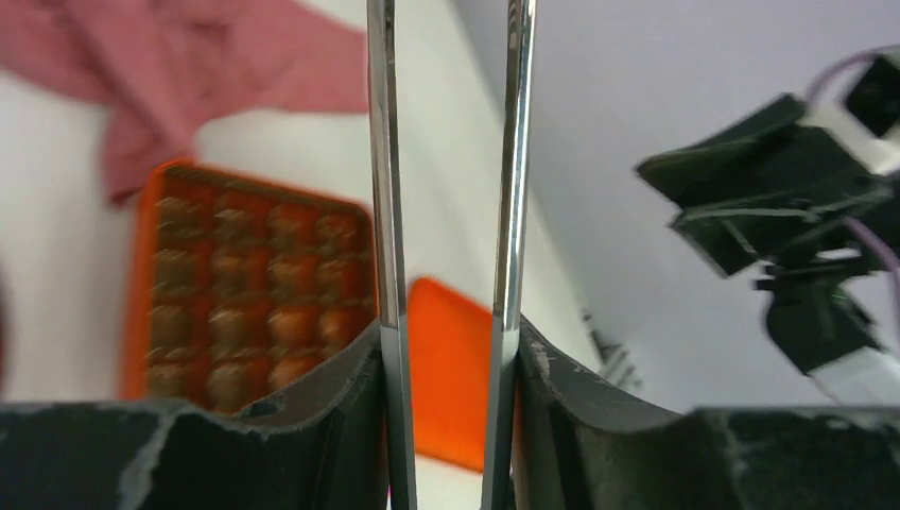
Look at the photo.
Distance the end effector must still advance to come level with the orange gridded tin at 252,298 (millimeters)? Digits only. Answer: 118
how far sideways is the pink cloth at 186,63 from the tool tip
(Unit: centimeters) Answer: 21.7 left
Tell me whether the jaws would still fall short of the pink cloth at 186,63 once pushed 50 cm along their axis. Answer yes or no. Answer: no
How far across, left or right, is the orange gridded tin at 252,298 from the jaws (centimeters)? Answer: 15.4 left
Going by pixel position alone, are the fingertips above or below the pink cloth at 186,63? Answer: below
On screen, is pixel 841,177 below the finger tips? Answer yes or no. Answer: no
